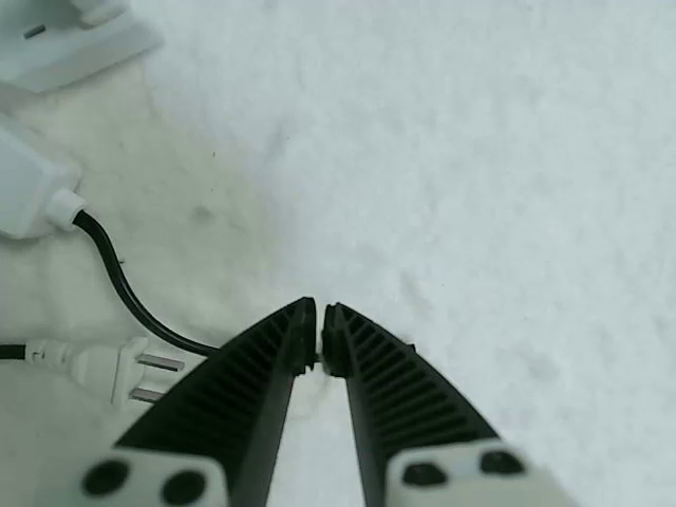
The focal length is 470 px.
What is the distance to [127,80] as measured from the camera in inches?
5.92

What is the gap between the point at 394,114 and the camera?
0.498 ft

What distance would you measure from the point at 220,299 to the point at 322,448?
2.50 inches

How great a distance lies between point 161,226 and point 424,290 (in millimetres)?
90

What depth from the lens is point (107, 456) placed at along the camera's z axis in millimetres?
76

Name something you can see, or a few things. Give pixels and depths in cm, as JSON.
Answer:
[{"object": "loose white two-prong plug", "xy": [111, 370], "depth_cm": 15.5}]

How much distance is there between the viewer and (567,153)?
153 mm

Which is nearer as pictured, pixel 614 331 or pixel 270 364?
pixel 270 364

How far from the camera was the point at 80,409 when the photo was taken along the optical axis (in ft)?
0.546

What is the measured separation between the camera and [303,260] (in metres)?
0.158

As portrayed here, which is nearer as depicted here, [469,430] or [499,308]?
[469,430]

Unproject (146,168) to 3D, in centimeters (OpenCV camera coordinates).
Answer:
(-6.5, -2.8, 15.4)

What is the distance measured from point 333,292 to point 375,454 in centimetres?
8.0

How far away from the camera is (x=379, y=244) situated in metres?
0.158

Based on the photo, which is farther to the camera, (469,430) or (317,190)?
(317,190)

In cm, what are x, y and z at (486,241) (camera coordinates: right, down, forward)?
(4.5, -0.4, 15.7)

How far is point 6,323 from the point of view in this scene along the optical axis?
162 millimetres

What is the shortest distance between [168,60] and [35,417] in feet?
0.428
